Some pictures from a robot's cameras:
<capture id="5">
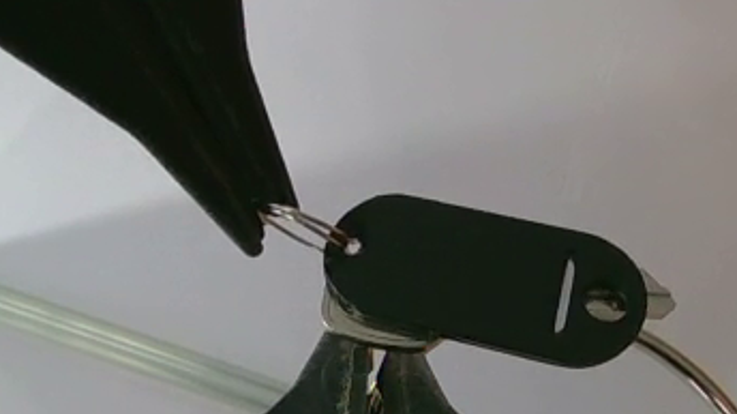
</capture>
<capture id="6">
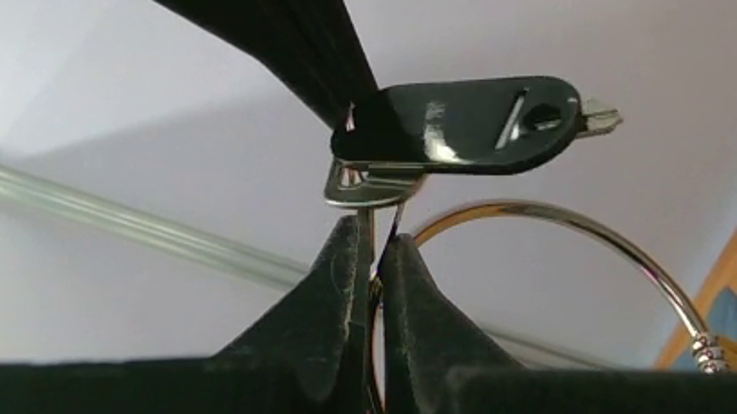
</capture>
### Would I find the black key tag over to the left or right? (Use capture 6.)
right

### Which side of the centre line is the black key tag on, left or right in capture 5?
right

